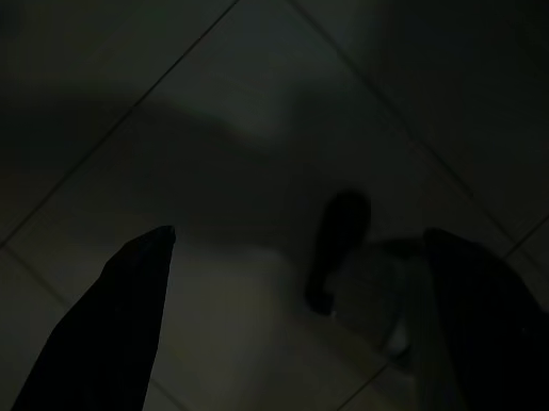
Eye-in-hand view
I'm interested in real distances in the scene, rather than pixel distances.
Straight-line distance, point (296, 310) to point (222, 81)? A rough figure will do.
Answer:
Approx. 339 millimetres.
How far off is point (222, 81) from whoever took this picture? A rough figure will do.
Answer:
Approx. 562 millimetres.
Is point (141, 92) less than 300 millimetres out from the lens? Write 1 for yes and 0 for no.
Answer:
0
what is distance between point (189, 103) and point (141, 92)
A rough figure will do.
Answer:
Approx. 67 millimetres.
